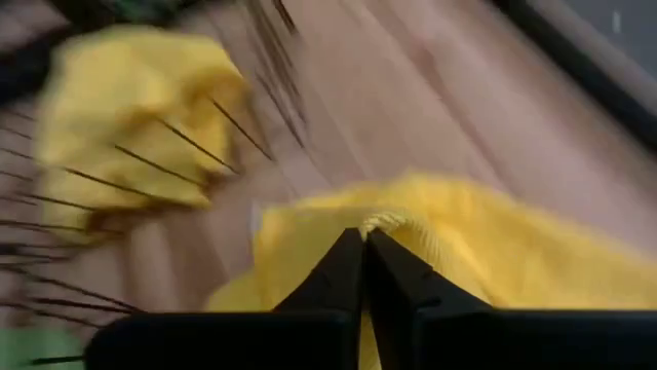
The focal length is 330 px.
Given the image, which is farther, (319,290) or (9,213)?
(9,213)

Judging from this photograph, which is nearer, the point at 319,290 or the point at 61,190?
the point at 319,290

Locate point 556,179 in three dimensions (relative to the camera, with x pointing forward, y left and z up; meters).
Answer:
(0.244, -0.164, 0.006)

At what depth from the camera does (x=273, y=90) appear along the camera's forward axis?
1.065 feet

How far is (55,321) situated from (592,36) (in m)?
0.506

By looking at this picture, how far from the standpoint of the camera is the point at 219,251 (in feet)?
0.891

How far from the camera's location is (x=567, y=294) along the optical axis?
210 millimetres

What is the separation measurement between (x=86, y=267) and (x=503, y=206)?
1.124 feet

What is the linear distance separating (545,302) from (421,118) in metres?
0.163

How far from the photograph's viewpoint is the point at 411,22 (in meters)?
0.330

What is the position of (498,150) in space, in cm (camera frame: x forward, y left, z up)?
(26.1, -12.9, 2.8)

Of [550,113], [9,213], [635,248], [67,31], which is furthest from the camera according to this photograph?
[67,31]

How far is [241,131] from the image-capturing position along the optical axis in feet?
1.027

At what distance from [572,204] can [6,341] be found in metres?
0.454

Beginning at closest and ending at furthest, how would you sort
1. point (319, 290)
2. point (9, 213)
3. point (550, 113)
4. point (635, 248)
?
point (319, 290) → point (635, 248) → point (550, 113) → point (9, 213)

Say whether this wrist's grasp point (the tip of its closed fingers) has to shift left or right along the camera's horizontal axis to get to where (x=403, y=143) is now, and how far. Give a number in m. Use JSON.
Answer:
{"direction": "right", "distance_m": 0.048}

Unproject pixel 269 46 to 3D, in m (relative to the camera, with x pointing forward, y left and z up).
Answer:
(0.349, 0.068, 0.147)

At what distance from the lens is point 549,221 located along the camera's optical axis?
0.751ft

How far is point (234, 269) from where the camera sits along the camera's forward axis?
263 millimetres

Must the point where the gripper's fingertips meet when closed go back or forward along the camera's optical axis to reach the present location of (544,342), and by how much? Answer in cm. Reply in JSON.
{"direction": "back", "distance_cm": 7.4}

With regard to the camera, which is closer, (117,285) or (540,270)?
(540,270)

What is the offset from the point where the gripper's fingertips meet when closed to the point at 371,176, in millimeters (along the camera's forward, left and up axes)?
(164, -20, 27)

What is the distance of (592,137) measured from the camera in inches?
9.85

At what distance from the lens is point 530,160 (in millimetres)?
253

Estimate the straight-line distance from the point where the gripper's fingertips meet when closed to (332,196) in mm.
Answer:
162

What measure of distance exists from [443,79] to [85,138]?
312 mm

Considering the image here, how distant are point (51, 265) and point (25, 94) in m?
0.222
